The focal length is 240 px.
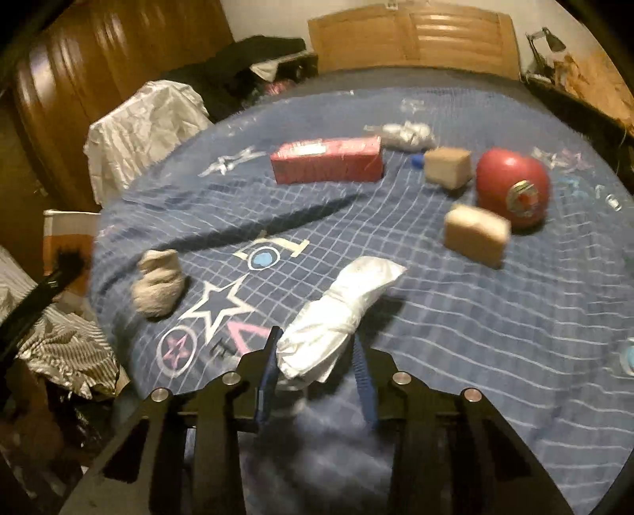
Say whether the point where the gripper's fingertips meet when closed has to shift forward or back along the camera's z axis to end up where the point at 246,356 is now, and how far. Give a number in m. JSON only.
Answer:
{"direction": "back", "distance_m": 0.039}

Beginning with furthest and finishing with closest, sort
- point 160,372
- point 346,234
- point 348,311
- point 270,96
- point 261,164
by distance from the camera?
point 270,96
point 261,164
point 346,234
point 160,372
point 348,311

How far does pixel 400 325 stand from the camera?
0.137 metres

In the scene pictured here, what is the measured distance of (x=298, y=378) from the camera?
0.096 m

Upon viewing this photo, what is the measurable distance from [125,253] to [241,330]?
285 millimetres

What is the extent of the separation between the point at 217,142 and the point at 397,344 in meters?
0.717

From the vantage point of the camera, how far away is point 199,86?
122.6 cm

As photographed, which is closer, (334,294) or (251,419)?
(251,419)

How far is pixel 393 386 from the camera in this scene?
0.072 m

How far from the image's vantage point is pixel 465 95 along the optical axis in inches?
19.04

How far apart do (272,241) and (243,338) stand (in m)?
0.099

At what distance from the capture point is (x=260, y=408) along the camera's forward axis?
0.066 metres

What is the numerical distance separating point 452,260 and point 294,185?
0.633 feet

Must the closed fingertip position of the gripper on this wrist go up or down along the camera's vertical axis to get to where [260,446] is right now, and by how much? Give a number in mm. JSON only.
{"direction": "down", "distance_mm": 57}

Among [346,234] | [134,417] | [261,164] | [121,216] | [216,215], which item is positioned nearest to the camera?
[134,417]

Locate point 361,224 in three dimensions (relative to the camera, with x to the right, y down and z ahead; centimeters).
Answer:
(3.9, -3.9, 20.6)

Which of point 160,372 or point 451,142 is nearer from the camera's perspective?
point 160,372

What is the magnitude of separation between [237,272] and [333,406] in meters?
0.137

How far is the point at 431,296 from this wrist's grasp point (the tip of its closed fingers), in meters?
0.077

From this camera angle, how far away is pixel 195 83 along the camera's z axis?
1.205 meters

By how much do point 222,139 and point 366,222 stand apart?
2.086 ft

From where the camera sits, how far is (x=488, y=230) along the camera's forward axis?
5.31 inches

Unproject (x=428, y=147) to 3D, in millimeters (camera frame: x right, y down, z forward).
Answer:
(143, -156, 258)

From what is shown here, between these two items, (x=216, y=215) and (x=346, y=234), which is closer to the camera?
(x=346, y=234)

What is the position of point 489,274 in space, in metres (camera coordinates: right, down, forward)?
(0.122, 0.003, 0.139)

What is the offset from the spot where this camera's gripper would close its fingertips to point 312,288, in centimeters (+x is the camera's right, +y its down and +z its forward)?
(-0.4, -2.4, 4.6)

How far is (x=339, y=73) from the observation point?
1.278 m
